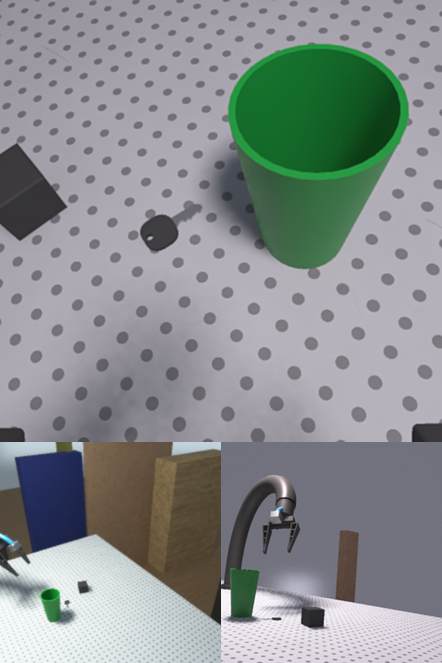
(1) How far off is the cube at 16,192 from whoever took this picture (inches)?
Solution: 10.5 inches from the camera.
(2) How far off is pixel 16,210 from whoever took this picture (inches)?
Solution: 10.8 inches from the camera.
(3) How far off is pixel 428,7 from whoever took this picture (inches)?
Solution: 13.9 inches from the camera.
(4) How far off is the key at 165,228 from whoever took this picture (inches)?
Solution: 11.2 inches from the camera.
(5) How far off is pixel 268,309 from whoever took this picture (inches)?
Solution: 10.1 inches from the camera.
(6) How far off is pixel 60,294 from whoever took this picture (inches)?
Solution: 10.8 inches from the camera.
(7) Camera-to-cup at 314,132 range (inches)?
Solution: Roughly 9.3 inches from the viewpoint.
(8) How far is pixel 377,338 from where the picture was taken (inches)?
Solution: 9.5 inches.
